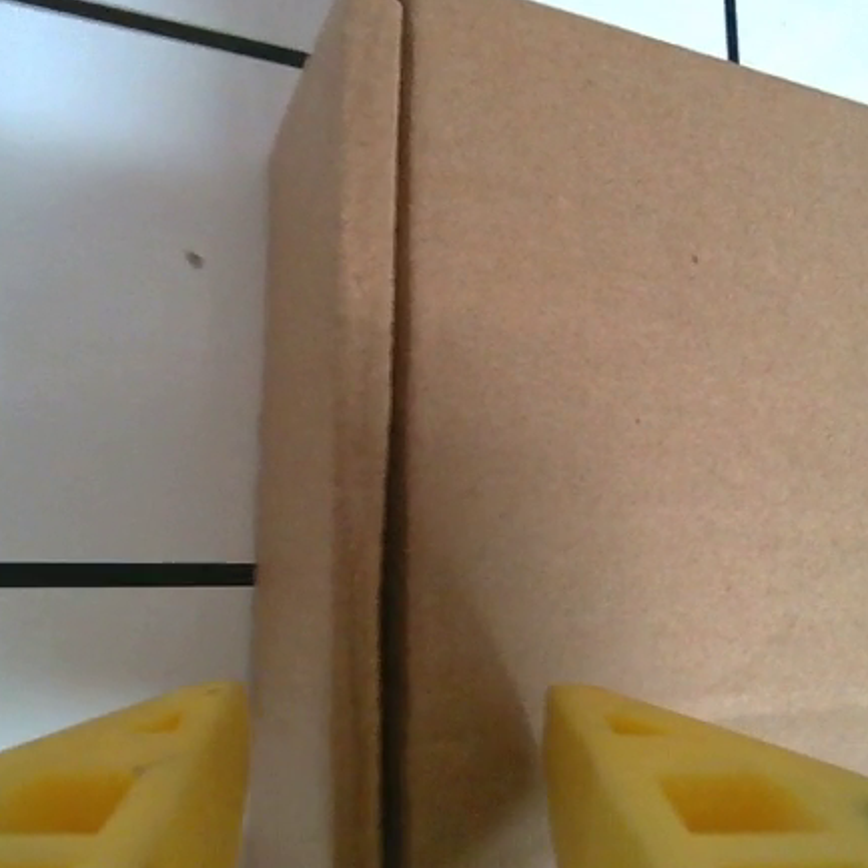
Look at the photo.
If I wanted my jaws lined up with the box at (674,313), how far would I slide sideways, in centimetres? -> 4.0 cm to the right, approximately.
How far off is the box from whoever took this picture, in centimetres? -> Roughly 11.2 cm.
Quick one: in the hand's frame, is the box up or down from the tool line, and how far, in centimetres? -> About 3.8 cm up.
